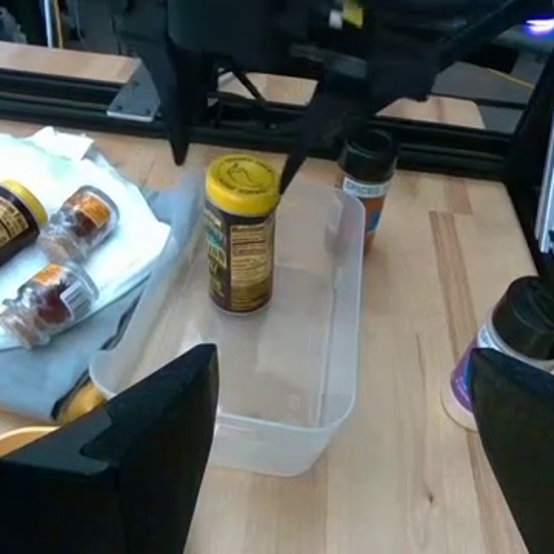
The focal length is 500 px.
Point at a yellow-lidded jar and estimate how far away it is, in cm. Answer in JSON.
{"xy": [239, 231], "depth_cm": 32.2}
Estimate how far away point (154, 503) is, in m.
0.072
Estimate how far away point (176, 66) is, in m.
0.256
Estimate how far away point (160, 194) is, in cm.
44.5
